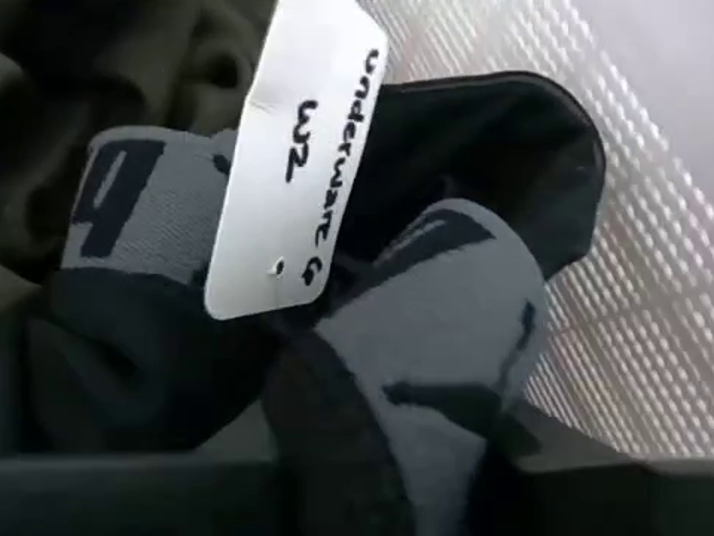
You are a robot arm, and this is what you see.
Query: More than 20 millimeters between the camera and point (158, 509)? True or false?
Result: True
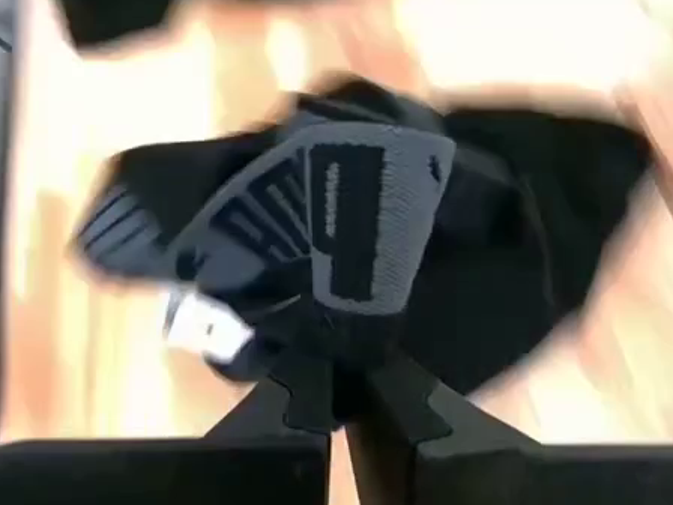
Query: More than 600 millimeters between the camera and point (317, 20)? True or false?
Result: False
